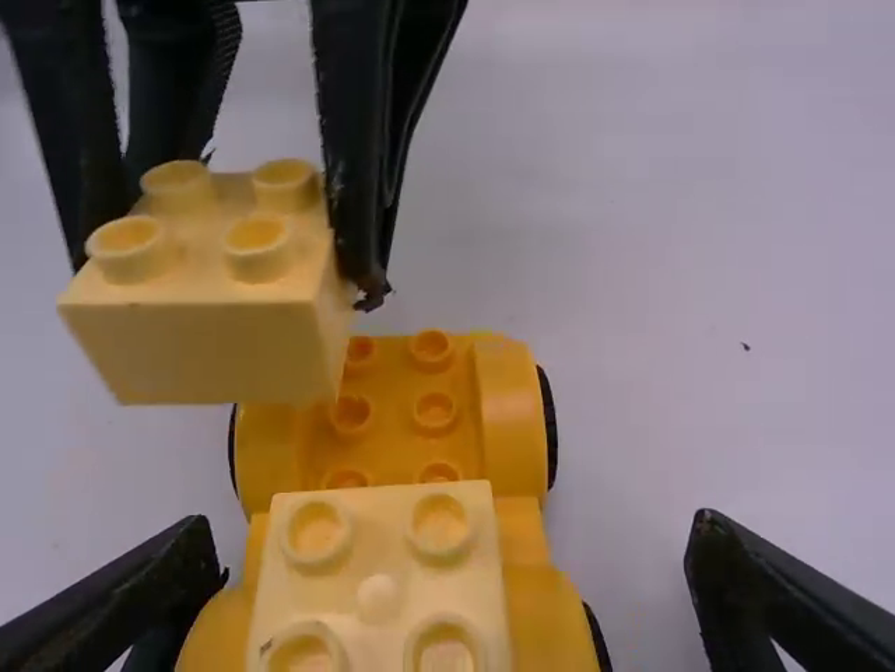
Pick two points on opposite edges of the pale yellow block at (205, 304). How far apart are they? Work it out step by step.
Physical size ≈ 3.3 cm
Opposite edges: (205, 403), (207, 173)
Apparent size = √((207 - 205)² + (403 - 173)²) = 230 px
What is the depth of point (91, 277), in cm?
6.7
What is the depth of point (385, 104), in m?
0.076
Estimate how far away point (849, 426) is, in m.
0.129
